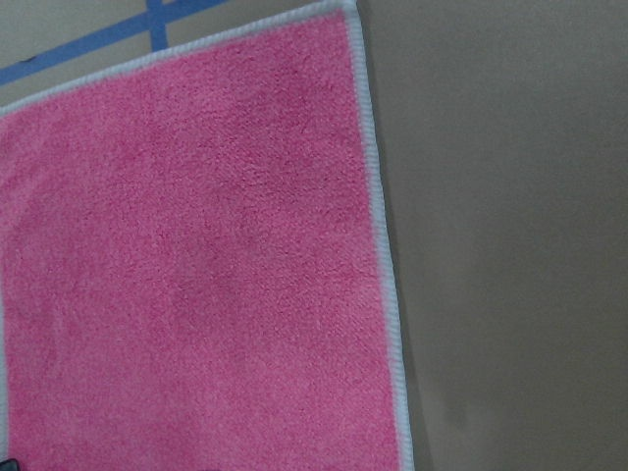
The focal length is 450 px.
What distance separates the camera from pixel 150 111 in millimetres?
236

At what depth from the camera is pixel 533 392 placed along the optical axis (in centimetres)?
17.7

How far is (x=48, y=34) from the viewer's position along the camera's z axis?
26.5cm

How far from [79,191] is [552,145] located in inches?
9.36

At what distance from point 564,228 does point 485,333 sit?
0.051m

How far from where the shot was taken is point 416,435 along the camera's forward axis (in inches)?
7.64

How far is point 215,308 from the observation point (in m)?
0.224

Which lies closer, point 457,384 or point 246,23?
point 457,384

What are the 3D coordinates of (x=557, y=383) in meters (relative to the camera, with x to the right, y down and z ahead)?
(0.094, 0.058, 0.174)

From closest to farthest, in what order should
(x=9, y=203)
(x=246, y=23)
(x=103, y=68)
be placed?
(x=246, y=23), (x=103, y=68), (x=9, y=203)

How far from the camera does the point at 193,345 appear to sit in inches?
9.02

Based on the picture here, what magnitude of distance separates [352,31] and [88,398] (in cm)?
23.9

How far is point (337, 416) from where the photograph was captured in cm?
20.2

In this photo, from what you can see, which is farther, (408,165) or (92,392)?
(92,392)

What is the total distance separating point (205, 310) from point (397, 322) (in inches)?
3.77

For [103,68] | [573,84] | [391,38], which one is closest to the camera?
[573,84]

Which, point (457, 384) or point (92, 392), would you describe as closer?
point (457, 384)

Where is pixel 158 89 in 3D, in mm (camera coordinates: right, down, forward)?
(-80, -74, 234)

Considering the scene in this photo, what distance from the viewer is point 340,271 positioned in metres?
0.201

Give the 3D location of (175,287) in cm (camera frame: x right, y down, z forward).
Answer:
(-7.1, 2.7, 23.2)

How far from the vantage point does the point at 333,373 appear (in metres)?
0.203

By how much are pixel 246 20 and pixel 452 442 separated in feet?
0.698

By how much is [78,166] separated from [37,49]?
0.080m
